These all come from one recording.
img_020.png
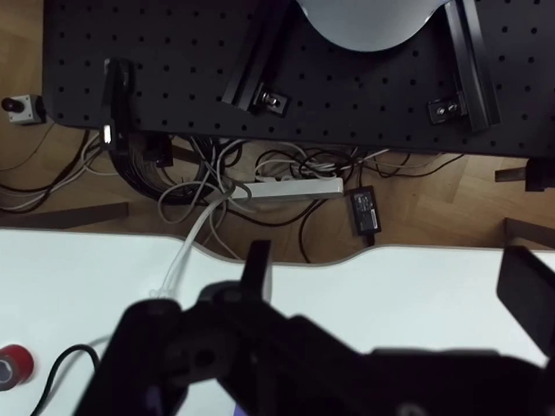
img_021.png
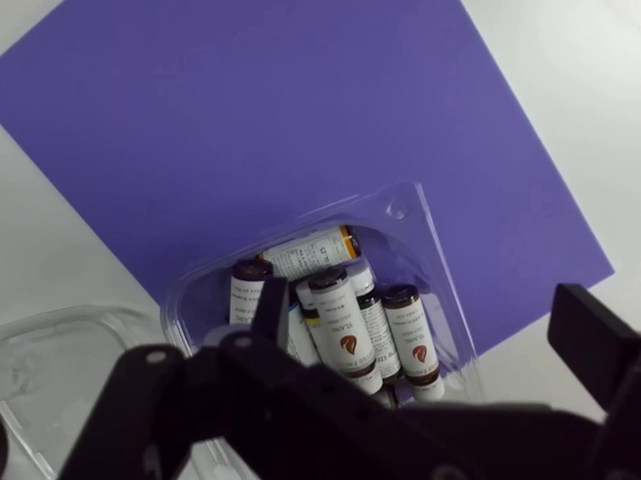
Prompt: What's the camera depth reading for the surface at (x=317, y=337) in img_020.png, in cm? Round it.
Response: 9

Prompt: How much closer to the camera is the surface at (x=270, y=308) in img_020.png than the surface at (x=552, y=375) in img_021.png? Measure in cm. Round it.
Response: 23

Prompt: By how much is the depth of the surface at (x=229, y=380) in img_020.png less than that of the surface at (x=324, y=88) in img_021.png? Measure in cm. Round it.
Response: 17

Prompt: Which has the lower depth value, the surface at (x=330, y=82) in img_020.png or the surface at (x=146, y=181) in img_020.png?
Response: surface at (x=330, y=82) in img_020.png

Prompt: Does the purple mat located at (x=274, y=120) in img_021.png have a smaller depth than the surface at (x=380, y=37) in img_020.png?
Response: yes

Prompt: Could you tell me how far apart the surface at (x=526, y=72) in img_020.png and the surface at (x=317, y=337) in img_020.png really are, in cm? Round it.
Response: 48

